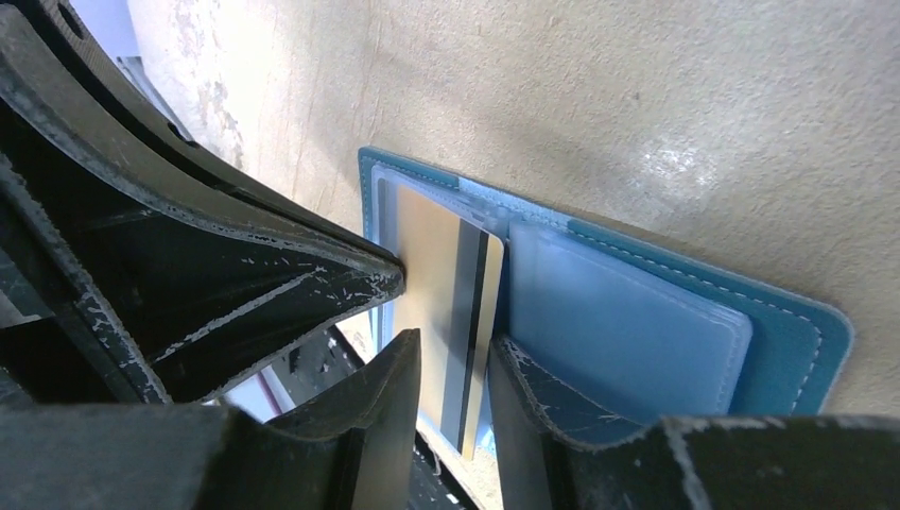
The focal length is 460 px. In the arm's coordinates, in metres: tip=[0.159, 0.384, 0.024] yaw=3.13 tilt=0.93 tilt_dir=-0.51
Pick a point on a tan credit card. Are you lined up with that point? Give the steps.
Tan credit card: pixel (451, 254)
Where the gripper would land if lowered straight down: (463, 337)
Gap right in the picture ≈ -0.007 m
Gap up in the picture ≈ 0.027 m
Picture right, in the arm's axes = (cos(yaw), sin(yaw)) = (cos(3.13), sin(3.13)) = (-1.000, 0.012)
Picture up, in the arm's axes = (-sin(yaw), cos(yaw)) = (-0.012, -1.000)
Move = gap right · picture right + gap up · picture up = -0.007 · (-1.000, 0.012) + 0.027 · (-0.012, -1.000) = (0.007, -0.027) m
Target = tip + move = (0.159, 0.384) + (0.007, -0.027) = (0.166, 0.357) m
Distance to move = √(0.007² + (-0.027)²) = 0.028 m
Lined up (within 0.02 m)? 0.028 ≥ 0.02, so no
